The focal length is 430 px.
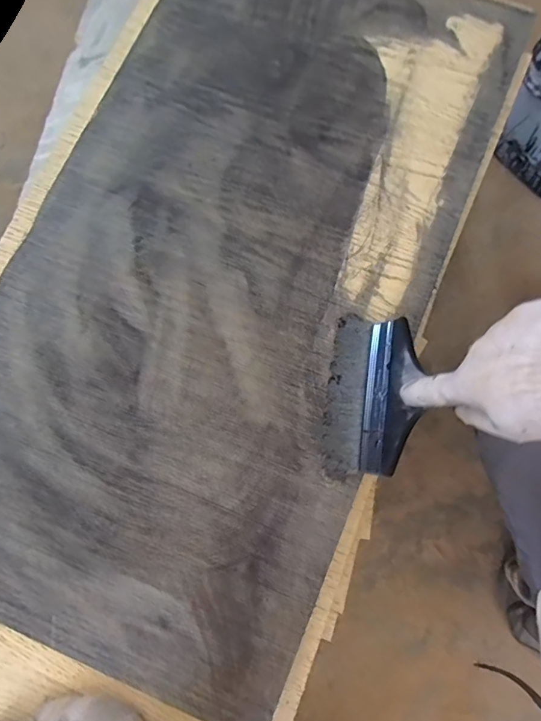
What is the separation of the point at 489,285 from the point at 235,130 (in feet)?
1.711

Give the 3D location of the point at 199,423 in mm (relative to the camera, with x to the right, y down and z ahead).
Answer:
(-76, 74, 468)

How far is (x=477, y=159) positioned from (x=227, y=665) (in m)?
0.640

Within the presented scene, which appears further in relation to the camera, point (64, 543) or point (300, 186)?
point (300, 186)

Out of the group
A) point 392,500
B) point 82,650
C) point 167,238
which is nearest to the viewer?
point 82,650

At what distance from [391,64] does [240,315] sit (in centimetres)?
38.5

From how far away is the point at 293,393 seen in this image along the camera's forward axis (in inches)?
18.63

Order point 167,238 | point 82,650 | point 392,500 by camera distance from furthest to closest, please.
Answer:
point 392,500, point 167,238, point 82,650

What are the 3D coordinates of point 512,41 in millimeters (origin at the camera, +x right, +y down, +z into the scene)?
(308, -396, 581)

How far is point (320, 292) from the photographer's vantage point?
1.657 ft

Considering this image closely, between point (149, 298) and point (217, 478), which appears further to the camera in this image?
point (149, 298)

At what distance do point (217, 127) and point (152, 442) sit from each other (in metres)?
0.395

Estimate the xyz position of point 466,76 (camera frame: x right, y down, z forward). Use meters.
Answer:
(0.250, -0.353, 0.578)

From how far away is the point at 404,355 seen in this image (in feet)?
1.419

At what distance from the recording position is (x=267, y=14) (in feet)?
2.005

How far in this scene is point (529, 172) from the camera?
2.669 feet

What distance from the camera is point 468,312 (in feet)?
2.573

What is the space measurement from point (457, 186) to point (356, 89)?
17.8cm

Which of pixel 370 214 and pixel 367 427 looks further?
pixel 370 214

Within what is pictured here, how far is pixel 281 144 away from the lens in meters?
0.560

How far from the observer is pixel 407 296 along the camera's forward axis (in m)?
0.502

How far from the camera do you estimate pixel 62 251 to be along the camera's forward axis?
52.7cm

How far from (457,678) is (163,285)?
28.09 inches
